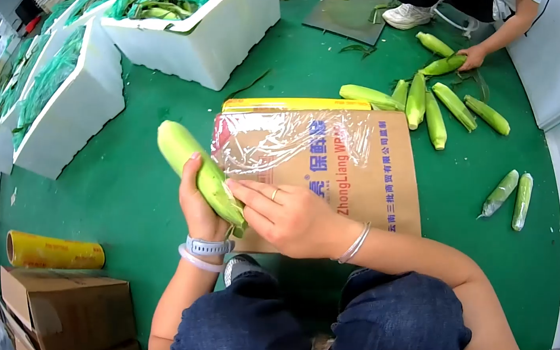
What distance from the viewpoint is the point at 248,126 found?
51.4cm

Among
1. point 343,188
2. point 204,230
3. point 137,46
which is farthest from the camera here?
point 137,46

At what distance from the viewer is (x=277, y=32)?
85.9 centimetres

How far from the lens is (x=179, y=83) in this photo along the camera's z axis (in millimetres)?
845

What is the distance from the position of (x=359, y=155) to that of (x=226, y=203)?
0.992 ft

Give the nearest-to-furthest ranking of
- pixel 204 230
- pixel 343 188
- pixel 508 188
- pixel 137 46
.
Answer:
pixel 204 230 → pixel 343 188 → pixel 508 188 → pixel 137 46

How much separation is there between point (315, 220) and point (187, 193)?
157 millimetres

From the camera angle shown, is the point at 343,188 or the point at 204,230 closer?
the point at 204,230

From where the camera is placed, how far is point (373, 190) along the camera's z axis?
451 mm

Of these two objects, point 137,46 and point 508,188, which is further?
point 137,46

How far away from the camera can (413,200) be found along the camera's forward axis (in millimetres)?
427

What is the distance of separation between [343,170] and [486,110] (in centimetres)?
69.3

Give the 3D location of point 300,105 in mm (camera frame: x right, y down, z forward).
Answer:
(52, -188, 641)

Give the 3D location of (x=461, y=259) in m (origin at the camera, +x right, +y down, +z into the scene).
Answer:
(0.238, 0.116, 0.245)

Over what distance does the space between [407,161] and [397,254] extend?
10.23 inches

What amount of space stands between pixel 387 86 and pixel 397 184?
0.446 metres

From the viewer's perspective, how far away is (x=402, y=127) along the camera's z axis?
0.476 meters

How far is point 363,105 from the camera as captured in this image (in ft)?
2.079

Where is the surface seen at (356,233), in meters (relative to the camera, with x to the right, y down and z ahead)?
(0.085, 0.067, 0.261)

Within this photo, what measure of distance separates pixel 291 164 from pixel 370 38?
0.691m

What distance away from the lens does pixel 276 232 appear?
0.797 feet

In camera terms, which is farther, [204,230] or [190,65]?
[190,65]

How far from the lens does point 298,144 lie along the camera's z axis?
492mm
